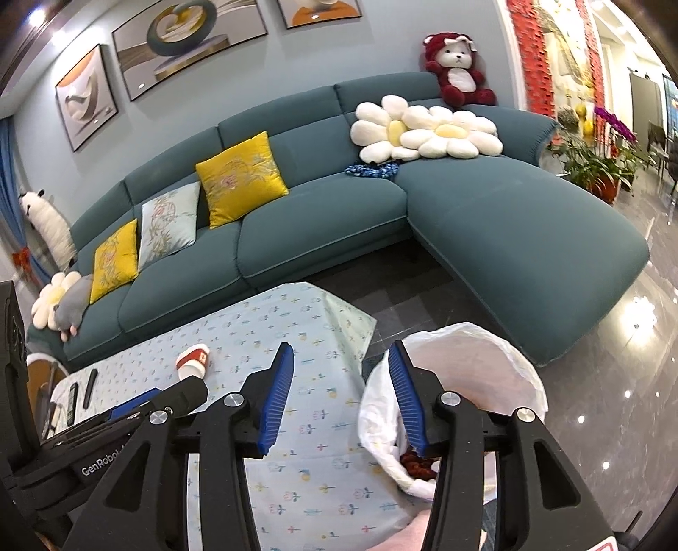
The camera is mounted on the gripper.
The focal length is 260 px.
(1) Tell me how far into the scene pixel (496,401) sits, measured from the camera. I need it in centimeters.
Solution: About 37.4 cm from the camera.
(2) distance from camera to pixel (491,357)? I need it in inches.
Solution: 14.0 in from the camera.
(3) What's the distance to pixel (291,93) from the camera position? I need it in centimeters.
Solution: Approximately 124.7 cm.
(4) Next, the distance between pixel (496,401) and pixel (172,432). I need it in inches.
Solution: It comes to 18.9 in.
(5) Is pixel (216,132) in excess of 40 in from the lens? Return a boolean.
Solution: True
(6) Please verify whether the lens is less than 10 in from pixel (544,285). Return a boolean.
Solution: False
